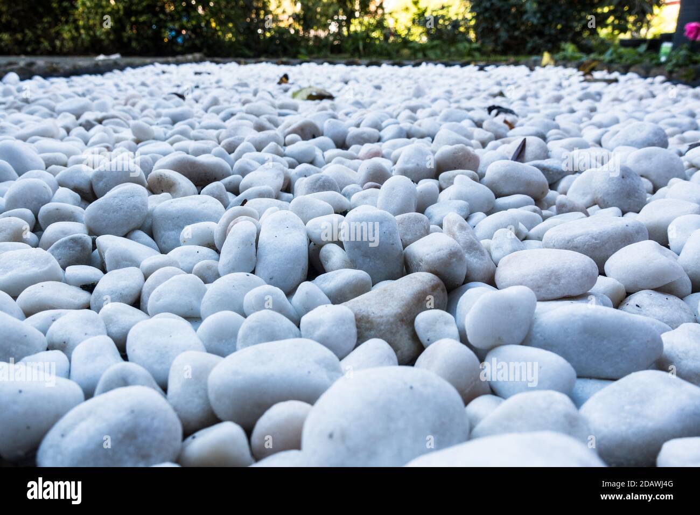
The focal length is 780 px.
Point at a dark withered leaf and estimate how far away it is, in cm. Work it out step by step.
Pixel: (312, 94)
Opposite edges: (292, 94), (333, 95)
Apparent size = √((333 − 292)² + (95 − 94)²) = 41 px
Actual size ≈ 7.0 cm
Distance from the camera = focal length × actual size / apparent size = 780 × 7.0 / 41 = 133.2 cm
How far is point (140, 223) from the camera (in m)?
0.703
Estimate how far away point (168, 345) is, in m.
0.550
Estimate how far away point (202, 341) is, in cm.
56.3
